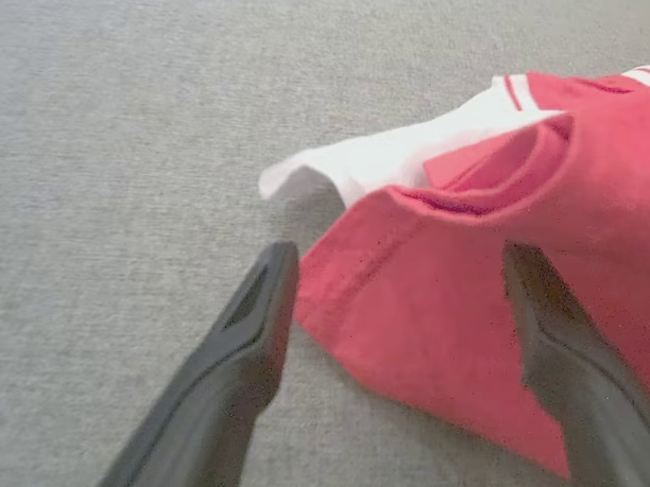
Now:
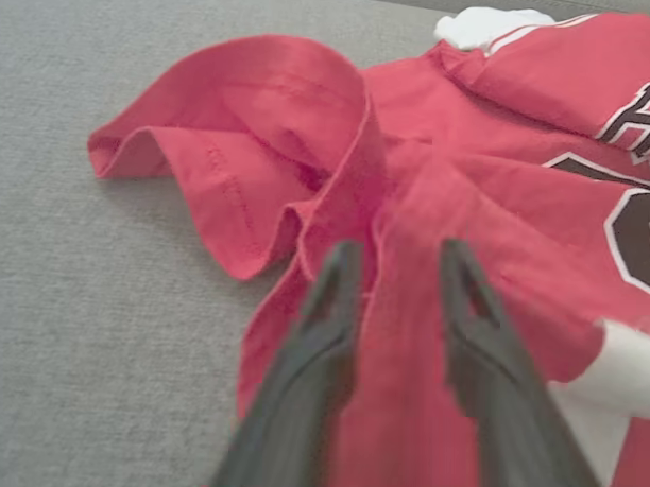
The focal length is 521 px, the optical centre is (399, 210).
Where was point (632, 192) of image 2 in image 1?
moved
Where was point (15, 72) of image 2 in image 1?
out of view
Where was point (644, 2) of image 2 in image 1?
out of view
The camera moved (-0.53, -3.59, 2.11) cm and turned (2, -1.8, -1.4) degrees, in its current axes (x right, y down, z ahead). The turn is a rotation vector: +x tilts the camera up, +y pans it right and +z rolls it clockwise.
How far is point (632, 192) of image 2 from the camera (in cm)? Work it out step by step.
Match in image 1: it moved, so can't triangulate
Depth by eye: about 19.6 cm
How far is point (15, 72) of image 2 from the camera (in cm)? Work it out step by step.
Match in image 1: out of view, so can't triangulate
Depth by eye: about 22.9 cm
